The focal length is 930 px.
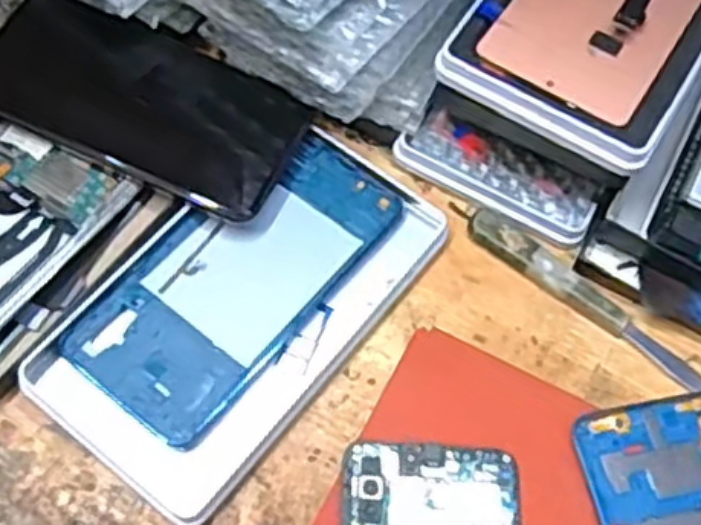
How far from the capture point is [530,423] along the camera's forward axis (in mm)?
398

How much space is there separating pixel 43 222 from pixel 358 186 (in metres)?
0.145

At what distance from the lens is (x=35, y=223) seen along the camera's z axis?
410 mm

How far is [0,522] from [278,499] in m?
0.110

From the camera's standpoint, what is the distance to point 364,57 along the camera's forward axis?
406mm

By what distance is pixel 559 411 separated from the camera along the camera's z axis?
0.402 m

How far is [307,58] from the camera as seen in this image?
0.410 m

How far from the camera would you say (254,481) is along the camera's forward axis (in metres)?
0.384

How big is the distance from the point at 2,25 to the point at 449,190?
234 millimetres

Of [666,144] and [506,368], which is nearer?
[506,368]

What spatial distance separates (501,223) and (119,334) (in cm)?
18.2

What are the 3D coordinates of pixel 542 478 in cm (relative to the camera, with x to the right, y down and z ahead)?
(7.9, 8.9, 38.7)

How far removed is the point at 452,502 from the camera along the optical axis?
0.374 m

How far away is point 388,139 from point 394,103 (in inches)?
0.82

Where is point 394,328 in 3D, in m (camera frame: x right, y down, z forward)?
(0.020, 0.030, 0.421)

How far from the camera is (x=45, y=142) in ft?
1.420

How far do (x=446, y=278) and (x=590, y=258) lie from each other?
0.069 m

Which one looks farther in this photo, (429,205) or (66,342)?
(429,205)

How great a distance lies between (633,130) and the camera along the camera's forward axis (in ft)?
1.283

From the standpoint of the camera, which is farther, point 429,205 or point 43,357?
point 429,205

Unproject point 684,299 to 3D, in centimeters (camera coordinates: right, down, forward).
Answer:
(15.1, 1.7, 42.4)
